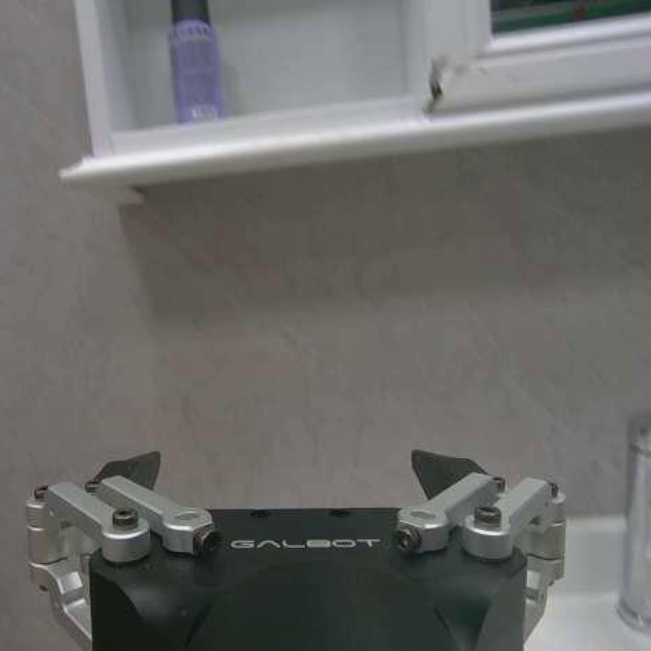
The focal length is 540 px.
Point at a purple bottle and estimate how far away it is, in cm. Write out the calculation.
Position in the image: (191, 37)
Endpoints: (170, 63), (219, 57)
Size in pixels = sqrt((219 - 170)^2 + (63 - 57)^2) = 49 px
True size ≈ 4.4 cm
Depth = focal length * true size / size in pixels = 540 * 4.4 / 49 = 48.5 cm
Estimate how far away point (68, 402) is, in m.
0.569
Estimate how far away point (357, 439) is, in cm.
55.1
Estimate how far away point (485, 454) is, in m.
0.546
